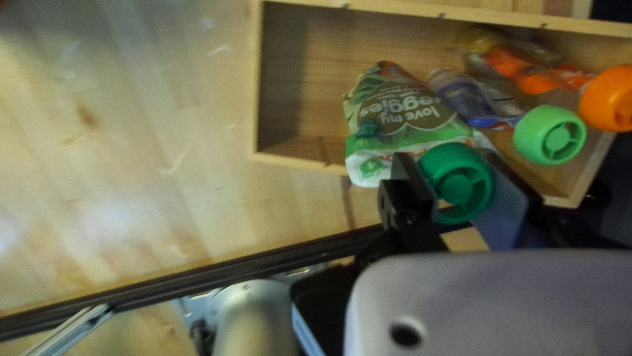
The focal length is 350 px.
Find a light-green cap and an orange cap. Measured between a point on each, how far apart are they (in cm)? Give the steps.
Light-green cap: at (549, 134), depth ~ 18.5 cm
Orange cap: at (608, 99), depth ~ 18.2 cm
Gap in the image plane ~ 3.4 cm
Depth gap = 18.5 - 18.2 = 0.3 cm
Total distance = sqrt(gap in the image plane**2 + depth gap**2) = sqrt(3.4**2 + 0.3**2) = 3.4 cm
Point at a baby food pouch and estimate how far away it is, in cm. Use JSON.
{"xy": [402, 122], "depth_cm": 19.1}
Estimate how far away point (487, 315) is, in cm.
7.2
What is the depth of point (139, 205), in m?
0.36
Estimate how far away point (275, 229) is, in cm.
38.9
